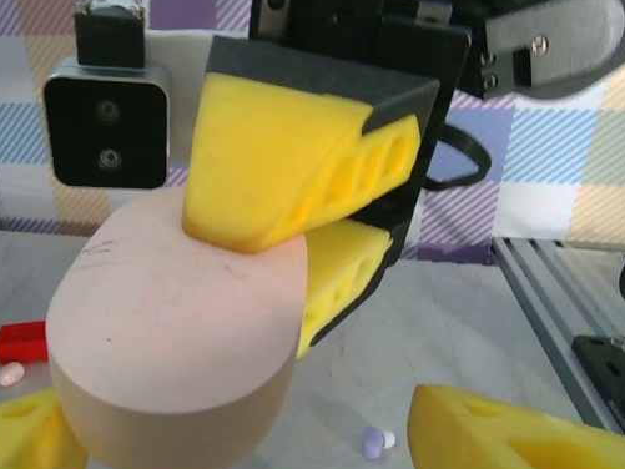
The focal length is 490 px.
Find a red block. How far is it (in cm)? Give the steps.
Pixel: (20, 342)
Edge pixels: (17, 323), (21, 362)
Span in pixels = √((21 - 17)² + (362 - 323)²) = 39 px
Physical span ≈ 3.5 cm
Distance = focal length × physical span / span in pixels = 490 × 3.5 / 39 = 44.0 cm
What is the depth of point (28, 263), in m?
0.587
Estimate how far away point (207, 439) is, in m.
0.067
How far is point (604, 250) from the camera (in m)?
0.588
